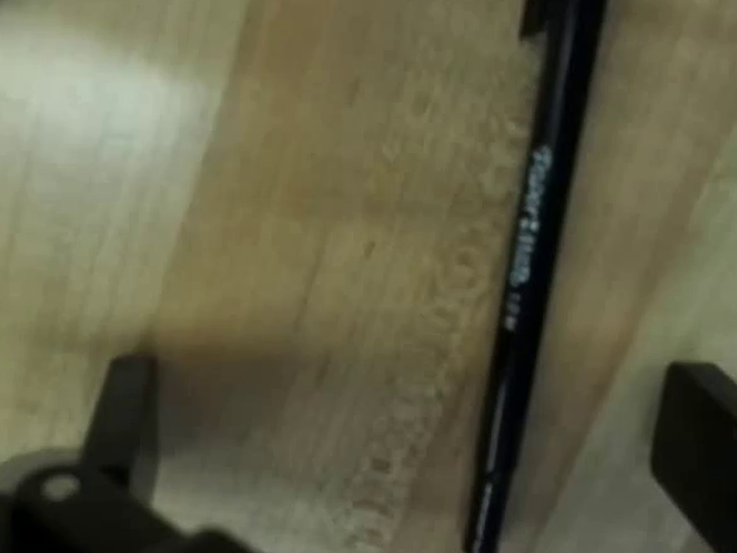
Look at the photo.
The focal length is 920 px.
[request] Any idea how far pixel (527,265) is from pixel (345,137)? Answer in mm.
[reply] 36mm
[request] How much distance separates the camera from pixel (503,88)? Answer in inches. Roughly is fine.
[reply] 6in
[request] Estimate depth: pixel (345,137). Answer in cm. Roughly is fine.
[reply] 15cm
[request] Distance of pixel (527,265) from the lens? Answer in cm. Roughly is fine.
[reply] 15cm
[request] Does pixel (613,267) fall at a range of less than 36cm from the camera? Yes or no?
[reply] yes
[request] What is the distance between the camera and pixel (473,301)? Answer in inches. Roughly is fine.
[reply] 6in
